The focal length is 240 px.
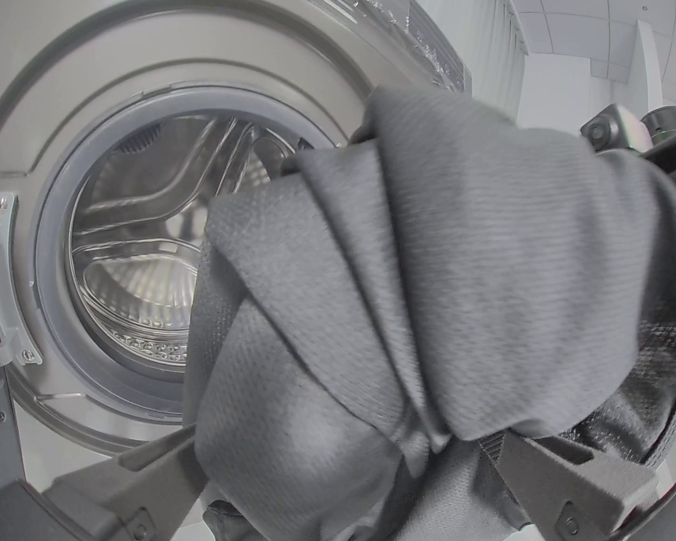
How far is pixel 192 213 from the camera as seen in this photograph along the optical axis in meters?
0.410

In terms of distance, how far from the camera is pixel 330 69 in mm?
189

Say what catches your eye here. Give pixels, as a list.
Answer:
- garment [424, 303]

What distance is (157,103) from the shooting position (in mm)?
123

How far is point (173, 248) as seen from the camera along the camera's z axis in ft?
1.364

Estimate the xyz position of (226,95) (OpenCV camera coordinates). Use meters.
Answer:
(-0.082, -0.129, 0.149)

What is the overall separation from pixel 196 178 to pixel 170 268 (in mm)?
180

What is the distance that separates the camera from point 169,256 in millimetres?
417

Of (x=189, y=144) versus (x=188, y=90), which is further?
(x=189, y=144)

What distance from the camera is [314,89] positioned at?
7.58 inches

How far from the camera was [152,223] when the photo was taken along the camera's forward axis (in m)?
0.372

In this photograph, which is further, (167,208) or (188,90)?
(167,208)

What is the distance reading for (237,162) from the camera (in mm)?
434

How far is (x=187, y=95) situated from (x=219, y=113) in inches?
1.13

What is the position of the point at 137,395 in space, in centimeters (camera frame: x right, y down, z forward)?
(-19.4, 11.5, 17.5)

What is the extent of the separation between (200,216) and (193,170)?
8.5cm

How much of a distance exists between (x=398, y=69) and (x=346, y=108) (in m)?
0.085
